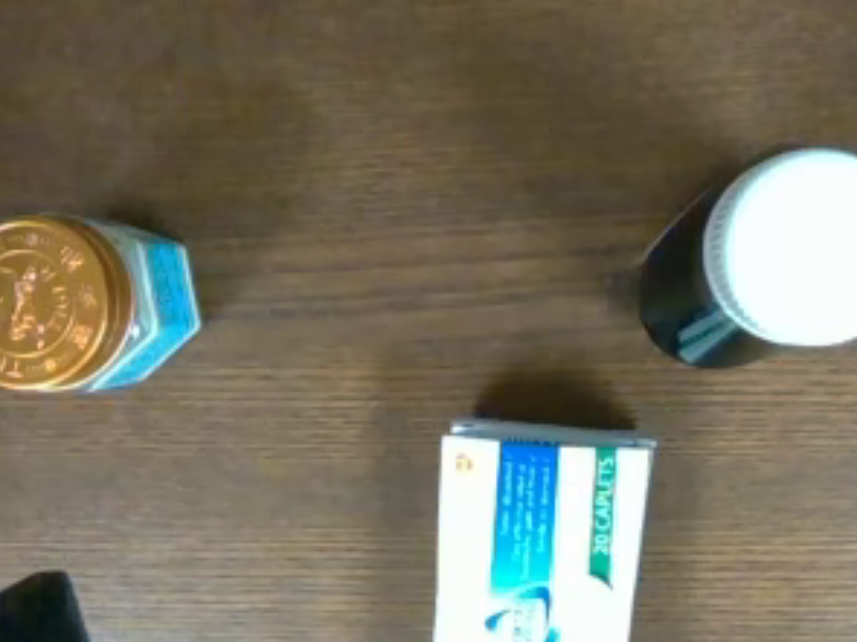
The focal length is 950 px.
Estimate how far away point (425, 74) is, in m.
0.26
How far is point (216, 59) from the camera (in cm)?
25.8
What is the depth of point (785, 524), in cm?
25.1
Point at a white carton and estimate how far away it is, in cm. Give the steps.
Location: (538, 483)
Edge pixels: (438, 613), (630, 624)
Size in the image = sqrt((630 - 438)**2 + (624 - 613)**2) = 192 px
Actual size ~ 4.5 cm
Distance = focal length * actual size / size in the image = 950 * 4.5 / 192 = 22.3 cm
